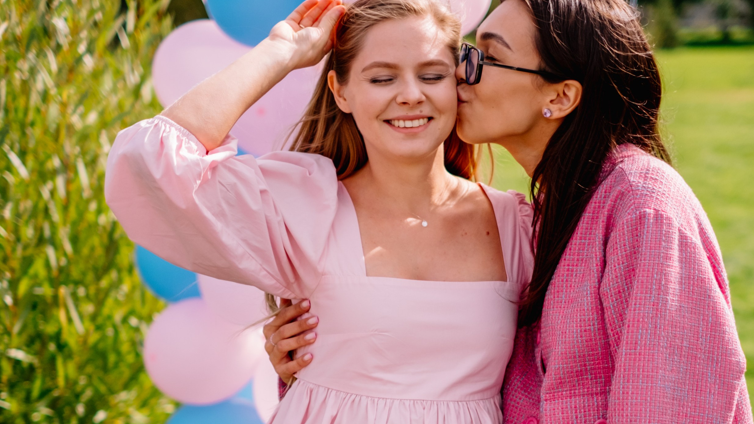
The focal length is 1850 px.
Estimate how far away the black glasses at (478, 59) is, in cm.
229.2
